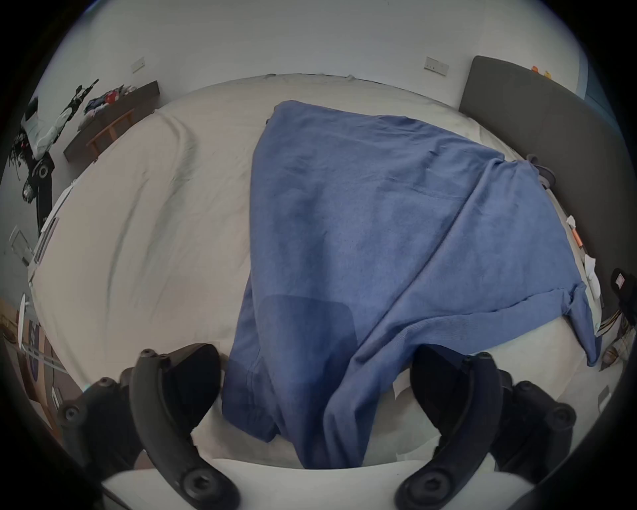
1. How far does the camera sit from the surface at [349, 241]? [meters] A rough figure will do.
0.16 meters
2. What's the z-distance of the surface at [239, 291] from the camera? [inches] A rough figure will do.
4 inches
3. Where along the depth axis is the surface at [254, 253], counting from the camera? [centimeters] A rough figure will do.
12 centimeters
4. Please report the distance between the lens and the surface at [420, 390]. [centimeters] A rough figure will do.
9 centimeters
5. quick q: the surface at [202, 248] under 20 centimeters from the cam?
yep
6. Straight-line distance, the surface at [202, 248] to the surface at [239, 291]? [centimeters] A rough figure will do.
5 centimeters
